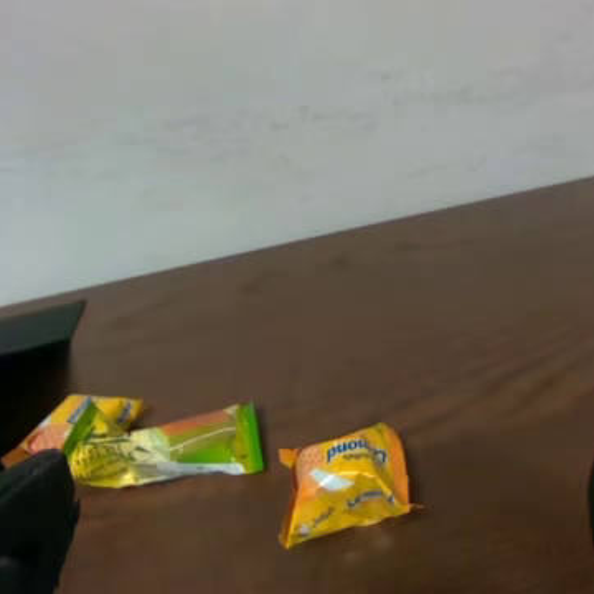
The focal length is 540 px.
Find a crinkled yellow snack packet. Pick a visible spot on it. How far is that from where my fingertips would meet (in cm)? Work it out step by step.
Where the fingertips would meet: pixel (322, 491), depth ≈ 9.5 cm
Crinkled yellow snack packet: pixel (348, 471), depth ≈ 26.6 cm
Ahead = object depth - fingertip depth = 26.6 - 9.5 = 17.1 cm
Right of the fingertips ≈ 1.3 cm
Down from the fingertips ≈ 5.3 cm
Total distance = √(ahead² + right² + down²) = √(17.1² + 1.3² + 5.3²) = 17.9 cm
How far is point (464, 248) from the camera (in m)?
0.55
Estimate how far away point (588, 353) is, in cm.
37.3
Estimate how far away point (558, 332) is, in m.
0.40
